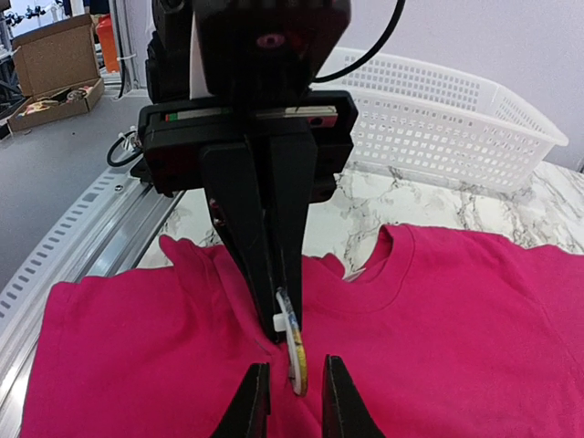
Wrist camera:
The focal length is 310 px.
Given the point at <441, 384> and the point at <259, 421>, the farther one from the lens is the point at <441, 384>.
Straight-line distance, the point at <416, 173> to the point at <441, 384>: 10.0 inches.
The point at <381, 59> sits 18.5 inches from the camera.
